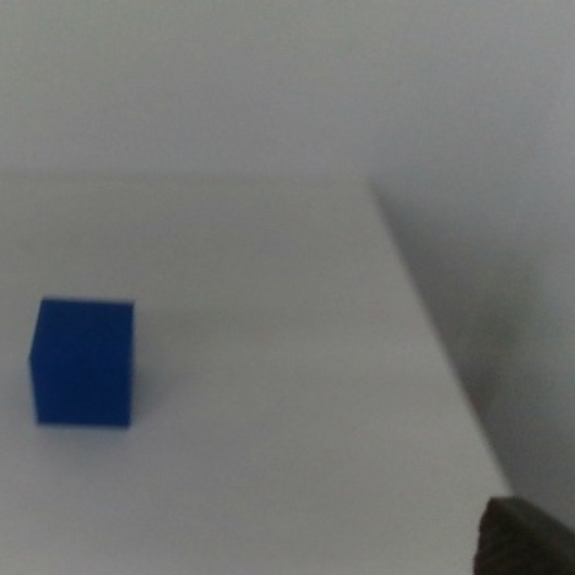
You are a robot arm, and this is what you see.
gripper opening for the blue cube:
5.1 centimetres
